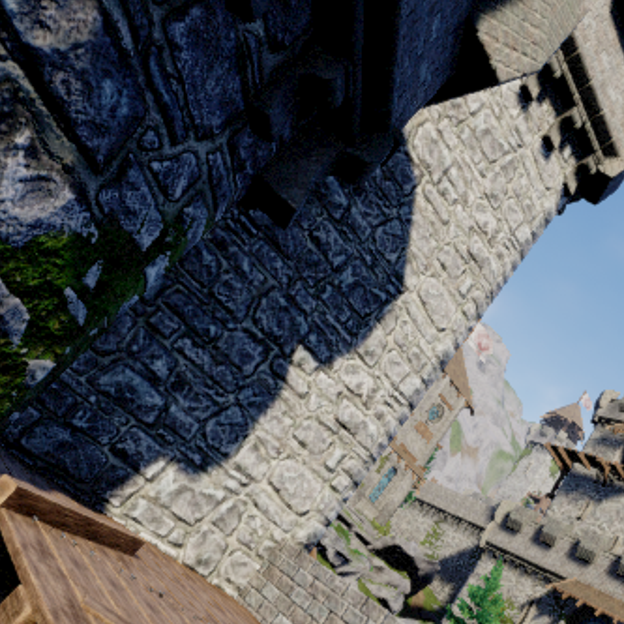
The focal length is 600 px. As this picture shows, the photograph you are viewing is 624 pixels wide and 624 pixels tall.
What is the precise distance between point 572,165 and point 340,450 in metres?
7.10

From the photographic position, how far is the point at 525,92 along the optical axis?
10.2 metres

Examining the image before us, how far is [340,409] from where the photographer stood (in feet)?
28.5

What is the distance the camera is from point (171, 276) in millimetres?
7370

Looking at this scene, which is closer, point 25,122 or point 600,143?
point 25,122

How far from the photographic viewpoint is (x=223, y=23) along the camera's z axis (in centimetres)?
418

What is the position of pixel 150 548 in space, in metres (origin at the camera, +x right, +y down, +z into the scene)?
(-1.80, 2.73, 6.99)

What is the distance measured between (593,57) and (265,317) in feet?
25.8

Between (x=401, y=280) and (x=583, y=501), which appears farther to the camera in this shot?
(x=583, y=501)

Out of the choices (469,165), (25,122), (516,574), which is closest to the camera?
(25,122)

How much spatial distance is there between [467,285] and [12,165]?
763 centimetres

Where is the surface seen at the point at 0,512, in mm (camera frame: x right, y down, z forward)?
(-1875, 1255, 3924)

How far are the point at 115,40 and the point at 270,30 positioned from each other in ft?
4.47

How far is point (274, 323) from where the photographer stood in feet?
26.5

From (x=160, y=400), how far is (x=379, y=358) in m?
3.26

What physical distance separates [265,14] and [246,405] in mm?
4809

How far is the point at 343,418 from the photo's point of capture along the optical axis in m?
8.73

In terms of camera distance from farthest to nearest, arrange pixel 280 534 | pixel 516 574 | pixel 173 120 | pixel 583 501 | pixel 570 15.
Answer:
pixel 583 501 → pixel 516 574 → pixel 280 534 → pixel 570 15 → pixel 173 120

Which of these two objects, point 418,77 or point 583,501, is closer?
point 418,77

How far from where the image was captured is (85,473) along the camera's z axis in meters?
6.97

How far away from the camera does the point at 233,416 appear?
25.7ft

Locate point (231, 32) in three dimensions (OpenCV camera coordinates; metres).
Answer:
(-0.49, -1.82, 4.28)

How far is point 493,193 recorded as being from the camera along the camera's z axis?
10.1 meters
